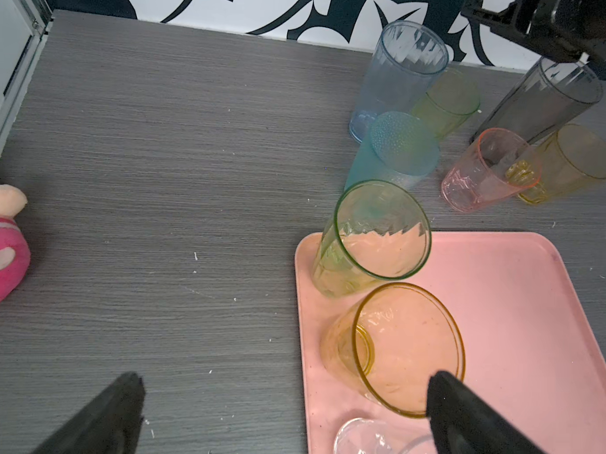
[request] which direction should the robot hand go, and how much, to face the tall blue tumbler at column 403, row 78 straight on
A) 144mm right, then 72mm up
B) 144mm left, then 72mm down
C) 144mm right, then 72mm down
D) 144mm left, then 72mm up
[reply] A) 144mm right, then 72mm up
[request] Along the approach direction, how far must the gripper still advance to reach the tall blue tumbler at column 403, row 78?
A) 3234mm
B) 1481mm
C) 679mm
D) 311mm
[reply] D) 311mm
[request] If we only count the gripper's forward direction, how far is the salmon-pink tray at column 498, row 278 from the fingertips?
A) 262mm
B) 123mm
[reply] A) 262mm
